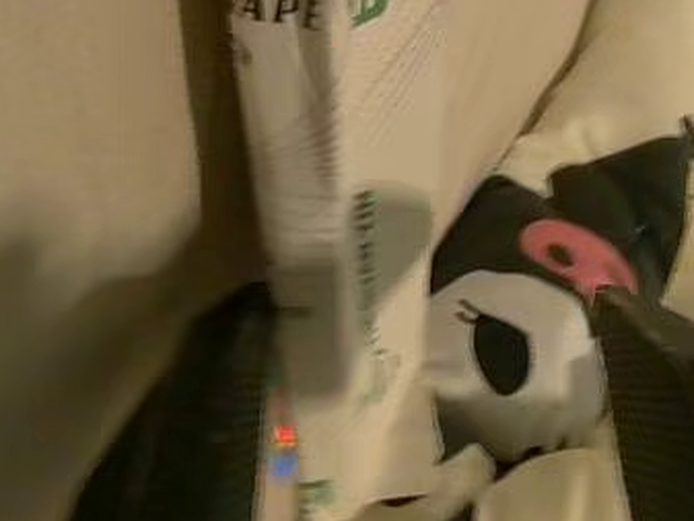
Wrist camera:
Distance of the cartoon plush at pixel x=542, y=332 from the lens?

24.3cm

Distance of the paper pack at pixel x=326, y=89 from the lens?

9.1cm

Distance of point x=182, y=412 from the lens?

8.0cm

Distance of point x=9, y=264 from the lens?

9.1cm

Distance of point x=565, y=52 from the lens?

39.6cm

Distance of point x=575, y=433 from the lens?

23.6cm

